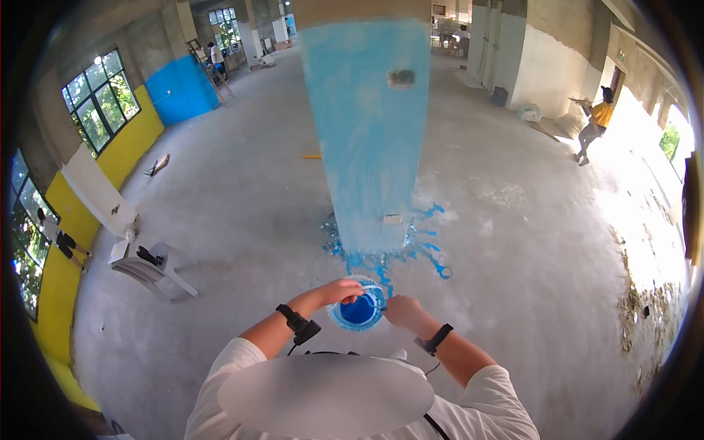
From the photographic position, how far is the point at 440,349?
1.305 ft

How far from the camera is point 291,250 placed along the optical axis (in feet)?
6.162

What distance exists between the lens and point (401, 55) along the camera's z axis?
2.241 feet

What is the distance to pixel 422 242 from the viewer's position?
5.963 feet

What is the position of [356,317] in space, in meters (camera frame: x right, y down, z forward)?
(0.003, 0.374, 0.715)

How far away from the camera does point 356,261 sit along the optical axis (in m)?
1.757

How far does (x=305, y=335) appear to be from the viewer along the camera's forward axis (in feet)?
1.460

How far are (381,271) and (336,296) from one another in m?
1.253

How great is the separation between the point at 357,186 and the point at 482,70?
4.831 metres

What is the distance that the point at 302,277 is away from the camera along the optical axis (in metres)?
1.716

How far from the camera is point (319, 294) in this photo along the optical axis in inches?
18.68

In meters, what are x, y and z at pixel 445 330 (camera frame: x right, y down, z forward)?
(0.202, 0.271, 0.426)

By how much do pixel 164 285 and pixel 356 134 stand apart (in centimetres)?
199.1

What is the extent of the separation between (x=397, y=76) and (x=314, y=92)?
331 millimetres

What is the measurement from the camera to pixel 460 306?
144.8cm

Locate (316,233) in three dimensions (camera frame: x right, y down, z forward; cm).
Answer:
(-33.4, 21.3, 194.1)

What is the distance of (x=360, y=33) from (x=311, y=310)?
0.864 m

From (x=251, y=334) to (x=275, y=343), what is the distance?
0.174 feet
